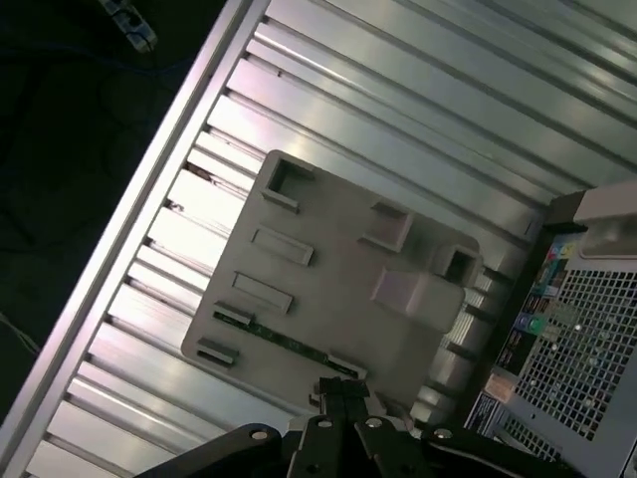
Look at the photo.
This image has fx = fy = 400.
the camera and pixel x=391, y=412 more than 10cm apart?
yes
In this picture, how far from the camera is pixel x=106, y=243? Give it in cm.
36.1cm
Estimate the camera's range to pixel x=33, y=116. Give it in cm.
111.8cm
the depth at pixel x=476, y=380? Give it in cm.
35.6cm
